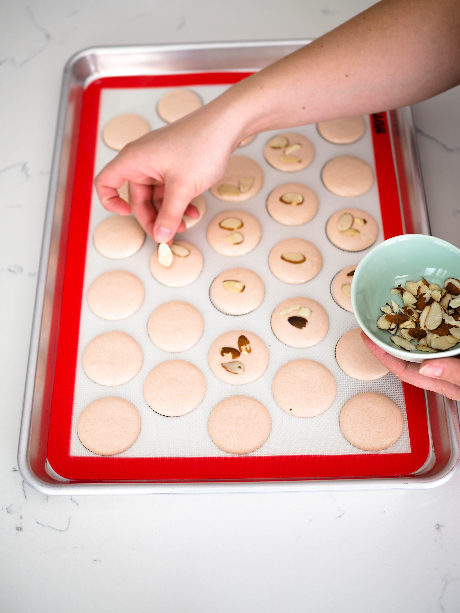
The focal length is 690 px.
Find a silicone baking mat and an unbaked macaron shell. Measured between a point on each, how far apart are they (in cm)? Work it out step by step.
Silicone baking mat: at (189, 431), depth: about 55.6 cm
Unbaked macaron shell: at (303, 388), depth: about 56.3 cm
Difference in the image plane: about 9.9 cm
Depth difference = 56.3 - 55.6 = 0.7 cm
Straight-line distance = sqrt(difference in the image plane^2 + depth difference^2) = sqrt(9.9^2 + 0.7^2) = 9.9 cm
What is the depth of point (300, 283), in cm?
60.5
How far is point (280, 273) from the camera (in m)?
0.606
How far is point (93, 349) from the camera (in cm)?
58.2
